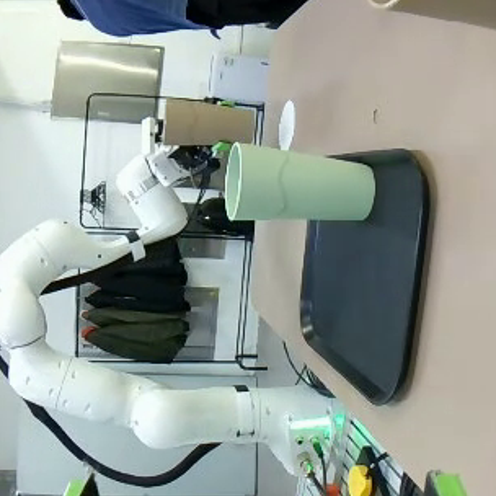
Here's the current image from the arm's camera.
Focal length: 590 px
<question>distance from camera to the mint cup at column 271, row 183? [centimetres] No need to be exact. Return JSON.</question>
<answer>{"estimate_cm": 61}</answer>
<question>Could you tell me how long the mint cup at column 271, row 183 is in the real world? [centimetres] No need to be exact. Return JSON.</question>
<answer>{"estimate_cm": 17}</answer>
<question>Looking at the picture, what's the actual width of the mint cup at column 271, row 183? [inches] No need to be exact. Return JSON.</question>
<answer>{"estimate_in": 3}</answer>
